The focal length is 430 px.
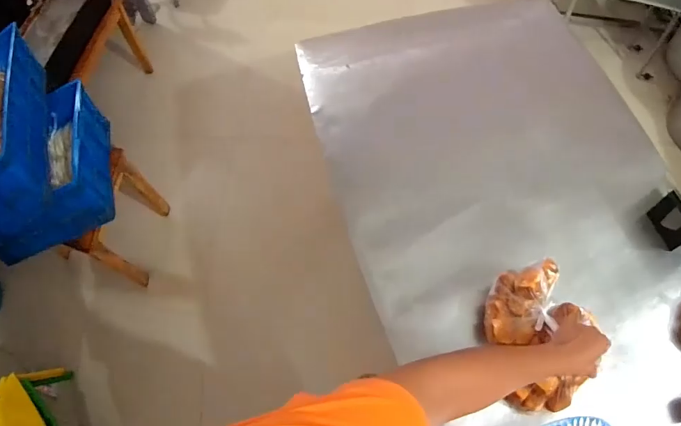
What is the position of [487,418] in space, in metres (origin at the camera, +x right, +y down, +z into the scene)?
(0.248, 0.399, 0.716)

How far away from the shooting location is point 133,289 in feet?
4.536

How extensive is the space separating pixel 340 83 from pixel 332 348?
3.604 ft

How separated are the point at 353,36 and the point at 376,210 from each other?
527 millimetres

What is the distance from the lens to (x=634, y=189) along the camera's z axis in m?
0.861

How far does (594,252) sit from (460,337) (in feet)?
1.162

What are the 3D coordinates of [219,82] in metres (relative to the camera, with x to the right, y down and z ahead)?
(-0.610, -0.590, 1.963)

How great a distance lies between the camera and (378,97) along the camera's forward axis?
1012 mm

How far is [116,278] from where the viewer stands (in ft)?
4.504

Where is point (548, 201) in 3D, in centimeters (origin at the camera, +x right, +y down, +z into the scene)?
(46.2, -1.9, 88.4)

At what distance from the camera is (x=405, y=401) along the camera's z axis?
1.156 ft

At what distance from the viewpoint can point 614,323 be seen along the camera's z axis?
0.757 m

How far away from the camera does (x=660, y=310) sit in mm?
738

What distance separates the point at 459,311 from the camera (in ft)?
2.671

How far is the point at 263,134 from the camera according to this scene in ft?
6.380
